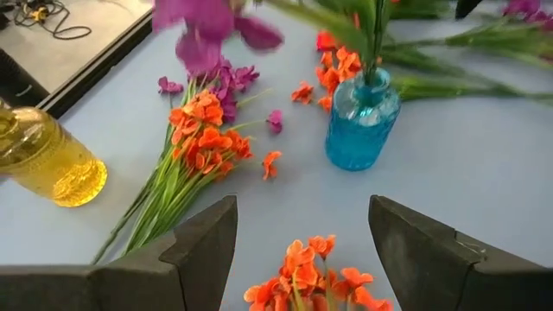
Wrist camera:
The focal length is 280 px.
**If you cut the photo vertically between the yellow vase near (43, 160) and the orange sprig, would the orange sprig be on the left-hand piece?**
No.

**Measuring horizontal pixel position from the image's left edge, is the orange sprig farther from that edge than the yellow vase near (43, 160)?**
Yes.

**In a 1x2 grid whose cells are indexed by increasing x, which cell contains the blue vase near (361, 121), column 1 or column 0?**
Column 1.

